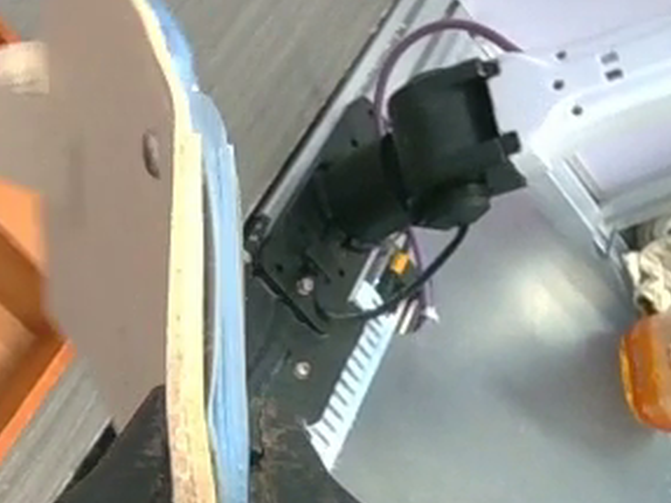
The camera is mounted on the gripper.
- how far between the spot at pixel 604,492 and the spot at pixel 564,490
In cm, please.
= 6.0
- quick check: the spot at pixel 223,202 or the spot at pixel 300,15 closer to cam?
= spot at pixel 223,202
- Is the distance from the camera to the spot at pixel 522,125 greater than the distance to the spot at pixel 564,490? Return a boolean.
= false
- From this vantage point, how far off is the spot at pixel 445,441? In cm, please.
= 71.1
